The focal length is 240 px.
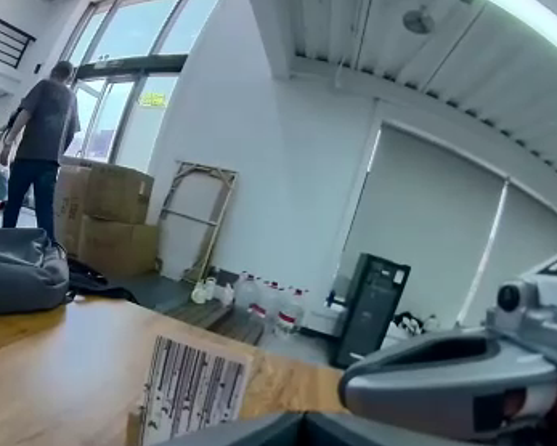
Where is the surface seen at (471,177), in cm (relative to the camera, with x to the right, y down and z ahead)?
(224.8, -67.5, 248.2)

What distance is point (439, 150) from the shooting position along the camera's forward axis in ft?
8.359

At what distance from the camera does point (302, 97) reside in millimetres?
2630

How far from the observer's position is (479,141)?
2379mm

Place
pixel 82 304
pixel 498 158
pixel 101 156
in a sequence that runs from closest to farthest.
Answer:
pixel 82 304
pixel 498 158
pixel 101 156

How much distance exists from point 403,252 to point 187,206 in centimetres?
238.4

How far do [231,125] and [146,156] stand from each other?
126.1 cm

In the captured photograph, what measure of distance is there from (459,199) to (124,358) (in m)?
3.233

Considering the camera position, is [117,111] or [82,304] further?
[117,111]

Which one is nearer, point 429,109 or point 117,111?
point 429,109

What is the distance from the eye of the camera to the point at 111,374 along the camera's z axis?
0.805ft

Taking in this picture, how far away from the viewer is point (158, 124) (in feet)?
10.206

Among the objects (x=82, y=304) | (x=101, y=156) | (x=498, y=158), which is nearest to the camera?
(x=82, y=304)

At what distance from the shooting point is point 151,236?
2259 millimetres

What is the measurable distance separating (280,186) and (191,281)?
1.295 meters

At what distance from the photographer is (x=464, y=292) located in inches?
92.78

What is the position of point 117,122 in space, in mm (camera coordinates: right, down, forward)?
(-2265, -1544, 3223)

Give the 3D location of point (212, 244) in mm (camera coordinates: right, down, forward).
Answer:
(-659, 201, 2405)

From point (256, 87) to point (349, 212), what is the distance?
1.724m

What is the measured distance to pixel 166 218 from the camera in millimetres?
2536

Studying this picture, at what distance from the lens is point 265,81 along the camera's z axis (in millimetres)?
2693

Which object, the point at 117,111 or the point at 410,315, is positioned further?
the point at 117,111

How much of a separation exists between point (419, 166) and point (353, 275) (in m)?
1.477
